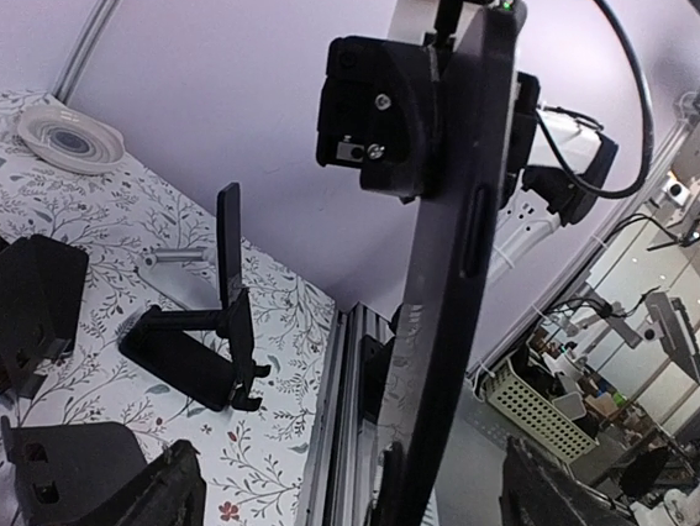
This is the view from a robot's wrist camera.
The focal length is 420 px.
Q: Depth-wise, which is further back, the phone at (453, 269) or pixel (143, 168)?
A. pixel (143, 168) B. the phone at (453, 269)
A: A
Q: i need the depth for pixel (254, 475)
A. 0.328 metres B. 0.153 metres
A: A
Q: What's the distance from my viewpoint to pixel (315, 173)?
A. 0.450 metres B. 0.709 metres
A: B
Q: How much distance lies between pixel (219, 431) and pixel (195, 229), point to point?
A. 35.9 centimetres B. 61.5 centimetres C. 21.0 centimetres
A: A
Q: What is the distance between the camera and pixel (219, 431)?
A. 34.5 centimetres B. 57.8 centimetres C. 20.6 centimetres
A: A
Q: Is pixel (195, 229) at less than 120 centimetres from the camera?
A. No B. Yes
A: B
